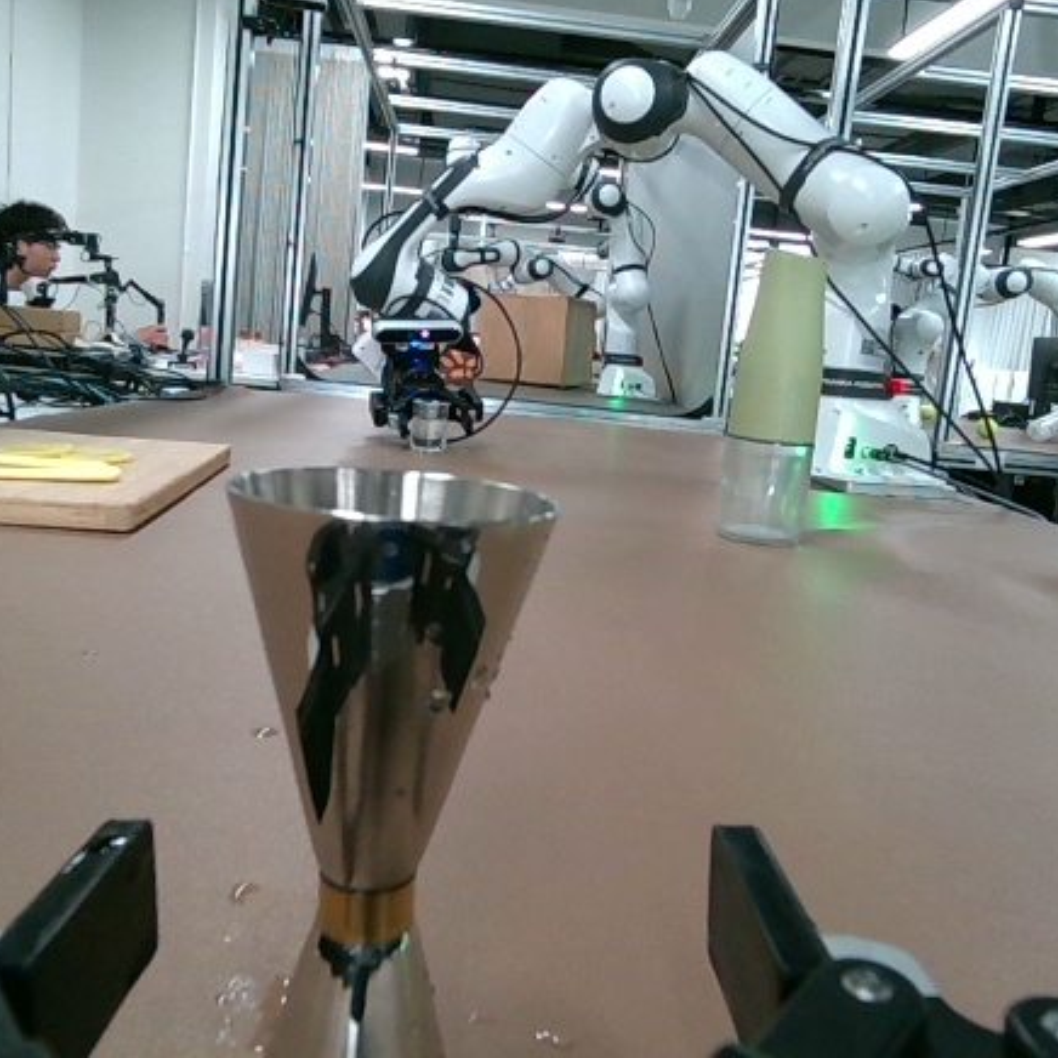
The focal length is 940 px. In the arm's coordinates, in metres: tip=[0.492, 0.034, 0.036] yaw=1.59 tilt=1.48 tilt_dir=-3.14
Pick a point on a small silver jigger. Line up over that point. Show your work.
Small silver jigger: pixel (387, 573)
Where the gripper would land: (428, 951)
Error right in the image ≈ -0.009 m
Error up in the image ≈ -0.025 m, after correcting for the viewing angle (in raw pixels, the point is above the landing spot)
Image right, in the arm's axes = (cos(yaw), sin(yaw)) = (cos(1.59), sin(1.59)) = (-0.019, 1.000)
Image up, in the arm's axes = (-sin(yaw), cos(yaw)) = (-1.000, -0.019)
Move = error right * image right + error up * image up = -0.009 * (-0.019, 1.000) + (-0.025) * (-1.000, -0.019) = (0.025, -0.009) m
Target = tip + move = (0.492, 0.034) + (0.025, -0.009) = (0.517, 0.025) m
Distance to move = sqrt(0.025^2 + (-0.009)^2) = 0.027 m
Lined up already (within 0.02 m)? 0.027 >= 0.02, so no
